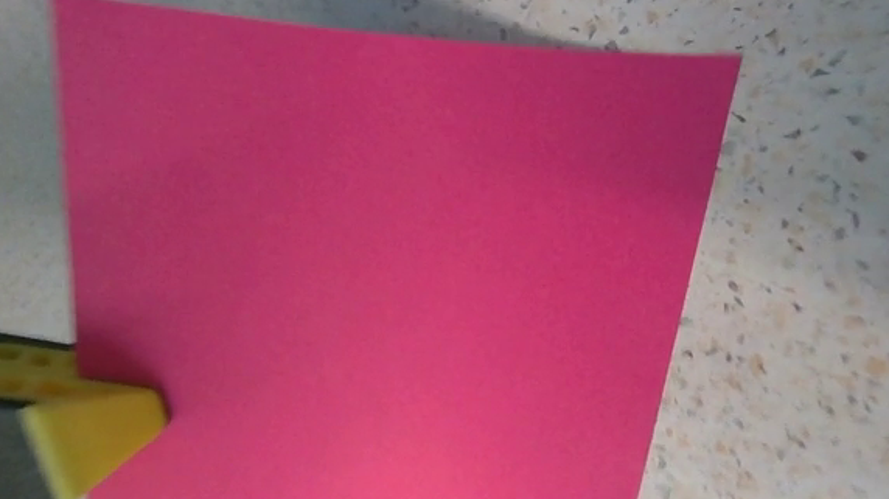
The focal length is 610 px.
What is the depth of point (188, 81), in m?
0.172
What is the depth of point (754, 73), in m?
0.138
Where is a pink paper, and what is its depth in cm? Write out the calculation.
Position in the image: (389, 260)
Endpoints: (78, 319), (663, 372)
Size in pixels = sqrt((663 - 78)**2 + (372 - 319)**2) = 587 px
Actual size ~ 17.7 cm
Distance = focal length * actual size / size in pixels = 610 * 17.7 / 587 = 18.4 cm
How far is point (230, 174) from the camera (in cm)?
18.0
